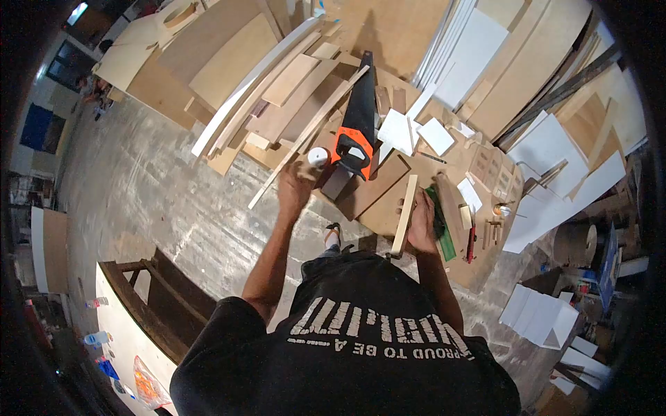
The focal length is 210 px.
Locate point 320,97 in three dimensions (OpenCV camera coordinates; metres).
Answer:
(-0.031, -0.352, 0.656)

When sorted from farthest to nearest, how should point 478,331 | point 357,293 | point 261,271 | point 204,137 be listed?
point 478,331 → point 204,137 → point 261,271 → point 357,293

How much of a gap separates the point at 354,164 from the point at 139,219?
2.382 meters

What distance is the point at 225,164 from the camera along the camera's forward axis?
65.5 cm

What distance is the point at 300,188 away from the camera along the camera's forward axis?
1.630 feet

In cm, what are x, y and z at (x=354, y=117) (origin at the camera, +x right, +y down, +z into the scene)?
(7.6, -26.3, 62.4)

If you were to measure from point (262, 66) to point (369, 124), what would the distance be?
437mm

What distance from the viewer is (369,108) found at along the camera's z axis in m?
0.629

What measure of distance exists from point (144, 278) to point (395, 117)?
2448 mm

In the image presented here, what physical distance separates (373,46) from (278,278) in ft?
4.213

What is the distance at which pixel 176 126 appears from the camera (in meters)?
1.630

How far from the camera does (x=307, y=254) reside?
1.445 metres

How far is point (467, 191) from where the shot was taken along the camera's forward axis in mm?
629

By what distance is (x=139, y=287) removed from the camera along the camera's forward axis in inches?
54.44

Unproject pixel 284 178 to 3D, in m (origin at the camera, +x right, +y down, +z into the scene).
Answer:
(-0.109, -0.057, 0.498)

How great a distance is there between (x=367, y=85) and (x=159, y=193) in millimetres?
2075

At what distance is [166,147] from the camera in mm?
1619

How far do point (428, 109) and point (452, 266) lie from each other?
56.4cm

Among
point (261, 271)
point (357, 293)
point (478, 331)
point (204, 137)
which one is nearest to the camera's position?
point (357, 293)

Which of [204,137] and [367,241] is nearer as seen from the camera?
[204,137]

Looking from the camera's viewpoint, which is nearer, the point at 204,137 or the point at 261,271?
the point at 261,271

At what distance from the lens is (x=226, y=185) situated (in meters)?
1.559
